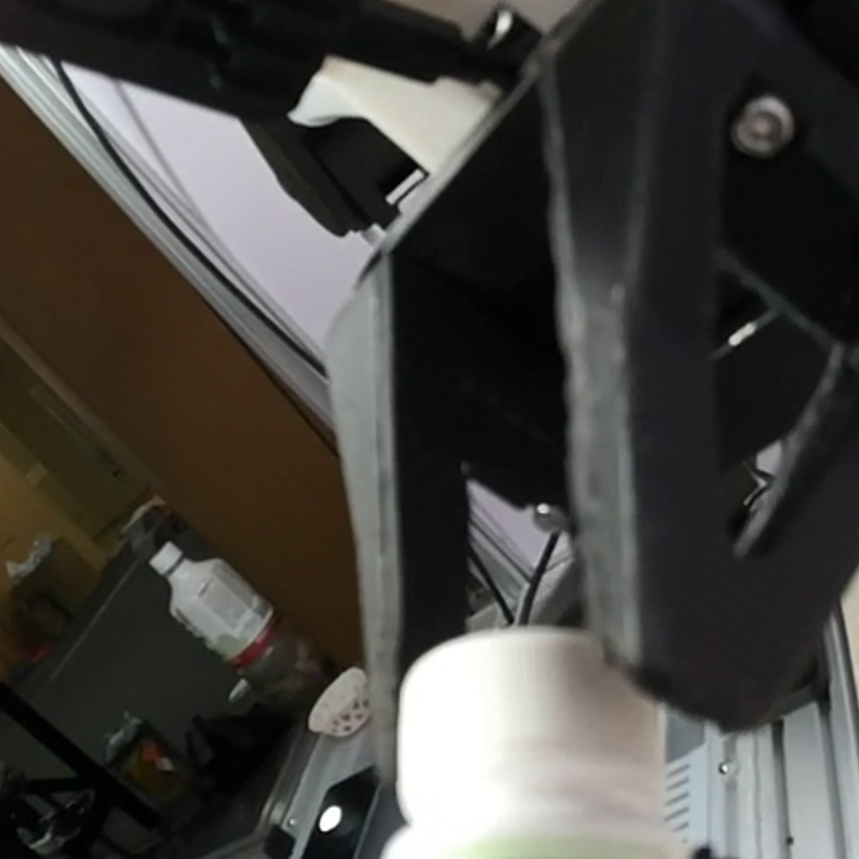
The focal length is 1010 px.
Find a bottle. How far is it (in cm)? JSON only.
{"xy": [527, 740], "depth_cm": 8.5}
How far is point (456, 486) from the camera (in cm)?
13.2
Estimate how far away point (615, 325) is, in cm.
9.2
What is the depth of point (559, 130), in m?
0.111
